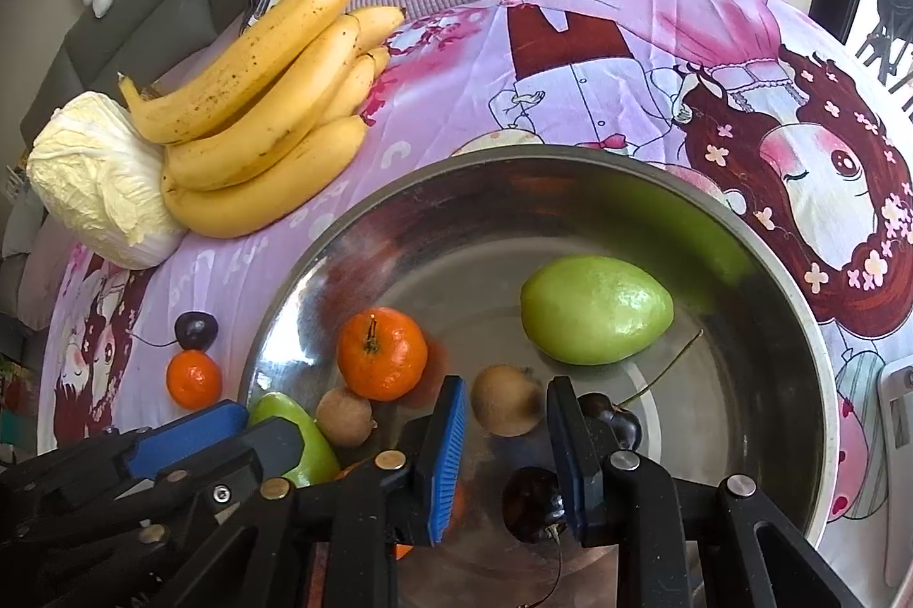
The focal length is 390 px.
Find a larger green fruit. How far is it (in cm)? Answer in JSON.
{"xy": [587, 308], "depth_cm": 12.2}
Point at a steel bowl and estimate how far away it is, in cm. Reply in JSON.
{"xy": [447, 242], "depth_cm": 17.6}
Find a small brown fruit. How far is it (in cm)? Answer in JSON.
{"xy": [345, 422], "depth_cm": 14.1}
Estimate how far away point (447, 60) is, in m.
0.25
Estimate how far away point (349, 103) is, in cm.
22.9
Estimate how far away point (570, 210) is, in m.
0.16
